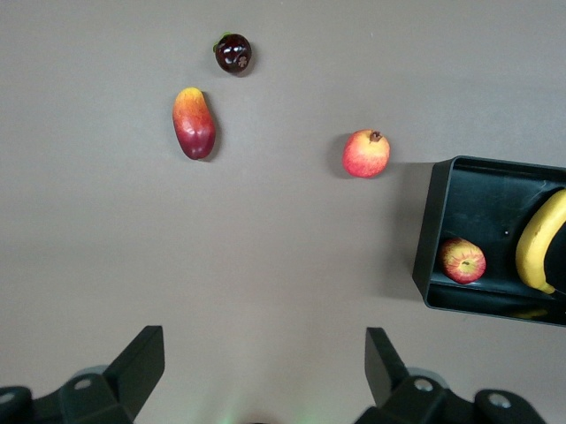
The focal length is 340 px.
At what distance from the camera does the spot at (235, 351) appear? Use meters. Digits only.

0.690

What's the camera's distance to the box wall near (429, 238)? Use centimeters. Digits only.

55.9

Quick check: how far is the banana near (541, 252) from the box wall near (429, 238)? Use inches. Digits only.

7.6

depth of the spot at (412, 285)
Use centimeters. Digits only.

64.3

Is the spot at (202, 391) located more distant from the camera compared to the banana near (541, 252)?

yes

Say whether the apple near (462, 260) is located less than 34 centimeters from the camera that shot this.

no

